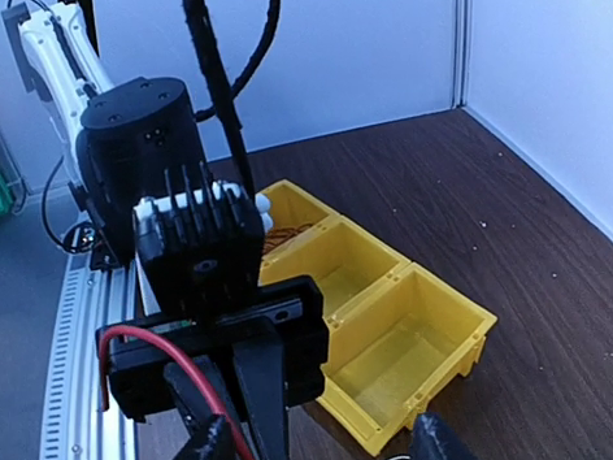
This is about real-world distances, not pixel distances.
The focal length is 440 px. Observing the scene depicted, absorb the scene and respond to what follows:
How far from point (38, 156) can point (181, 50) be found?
37.6 centimetres

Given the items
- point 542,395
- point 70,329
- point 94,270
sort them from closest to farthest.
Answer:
point 542,395 < point 70,329 < point 94,270

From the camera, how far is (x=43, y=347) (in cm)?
53.2

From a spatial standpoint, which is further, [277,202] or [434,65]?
[434,65]

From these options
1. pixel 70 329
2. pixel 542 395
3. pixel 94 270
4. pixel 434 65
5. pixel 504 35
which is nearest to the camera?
pixel 542 395

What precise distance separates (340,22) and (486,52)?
1.019 feet

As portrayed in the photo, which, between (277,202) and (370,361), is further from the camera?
(277,202)

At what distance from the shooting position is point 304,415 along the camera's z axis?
446 mm

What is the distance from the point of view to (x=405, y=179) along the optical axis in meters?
0.74

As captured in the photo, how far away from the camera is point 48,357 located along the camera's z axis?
1.701ft

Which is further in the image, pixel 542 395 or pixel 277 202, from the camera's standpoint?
pixel 277 202

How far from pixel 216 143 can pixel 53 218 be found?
14.11 inches

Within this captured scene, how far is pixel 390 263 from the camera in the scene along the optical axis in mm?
510

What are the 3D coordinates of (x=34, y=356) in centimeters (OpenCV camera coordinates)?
(-37.9, 18.2, 52.0)

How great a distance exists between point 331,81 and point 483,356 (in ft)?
2.04

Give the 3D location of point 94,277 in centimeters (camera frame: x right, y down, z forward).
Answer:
(-33.1, 7.7, 63.2)

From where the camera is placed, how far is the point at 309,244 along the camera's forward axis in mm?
535

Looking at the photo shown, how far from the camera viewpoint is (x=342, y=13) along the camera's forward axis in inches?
30.81

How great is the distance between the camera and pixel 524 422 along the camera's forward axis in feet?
1.31

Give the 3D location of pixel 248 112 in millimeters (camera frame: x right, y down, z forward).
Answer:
(-117, -235, 860)

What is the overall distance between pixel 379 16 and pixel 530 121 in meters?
0.36

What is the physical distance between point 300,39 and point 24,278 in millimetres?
668

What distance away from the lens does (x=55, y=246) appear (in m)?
0.70
